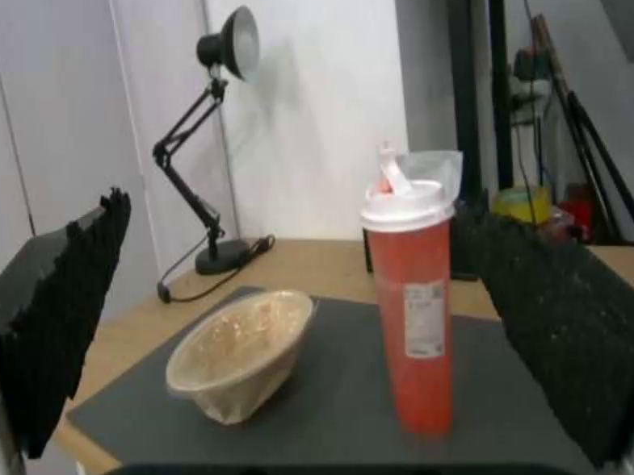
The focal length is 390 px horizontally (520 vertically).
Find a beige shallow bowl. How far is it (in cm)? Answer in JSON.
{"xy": [236, 357], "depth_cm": 55.0}
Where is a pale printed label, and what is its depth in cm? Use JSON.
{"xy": [425, 298], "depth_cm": 36.9}
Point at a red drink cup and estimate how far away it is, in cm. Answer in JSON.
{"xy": [405, 224], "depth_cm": 35.6}
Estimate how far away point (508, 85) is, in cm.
127.4
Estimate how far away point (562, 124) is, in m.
2.281
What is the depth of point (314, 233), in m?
1.040
